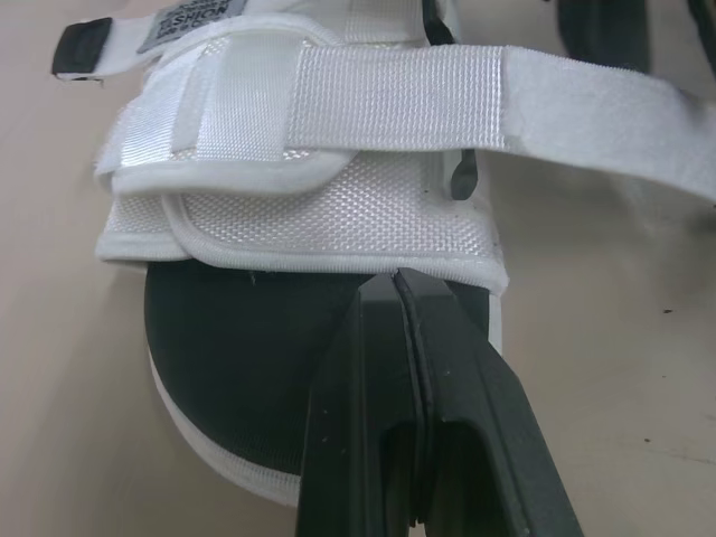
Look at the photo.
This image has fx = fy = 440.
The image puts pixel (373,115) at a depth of 4 in.
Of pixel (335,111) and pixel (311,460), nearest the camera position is pixel (311,460).
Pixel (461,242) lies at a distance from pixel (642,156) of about 2 in.
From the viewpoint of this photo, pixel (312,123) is 4 in away.
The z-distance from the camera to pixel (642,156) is 4 in.
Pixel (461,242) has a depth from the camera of 4 in.
